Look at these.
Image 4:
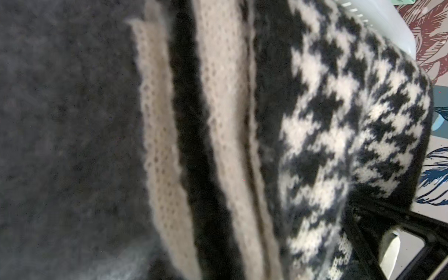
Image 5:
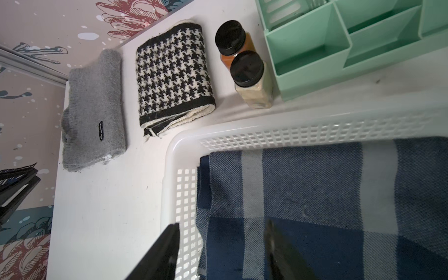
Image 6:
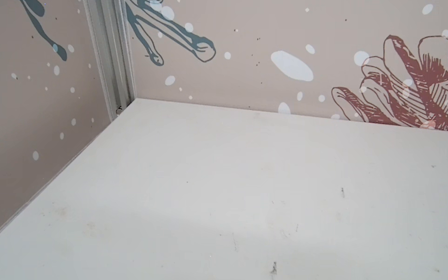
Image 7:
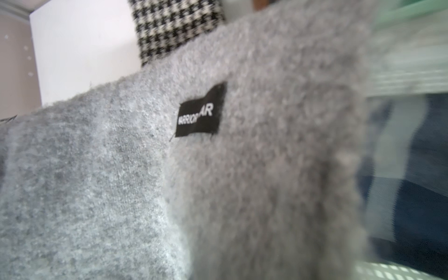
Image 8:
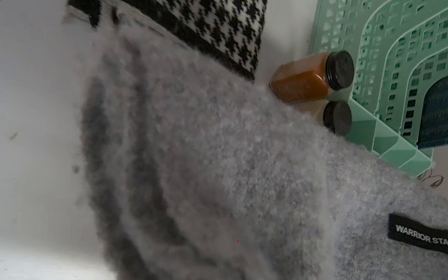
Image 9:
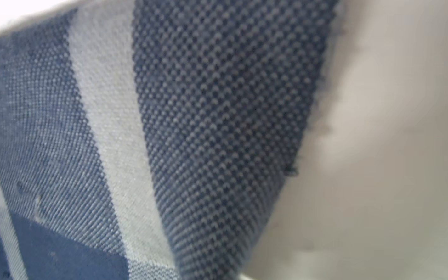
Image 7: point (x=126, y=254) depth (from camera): 11.1cm
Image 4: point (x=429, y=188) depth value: 43.2cm
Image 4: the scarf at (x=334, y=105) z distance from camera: 8.8cm
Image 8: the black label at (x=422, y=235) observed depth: 18.6cm
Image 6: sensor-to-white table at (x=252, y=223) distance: 27.2cm
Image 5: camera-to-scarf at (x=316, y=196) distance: 22.0cm
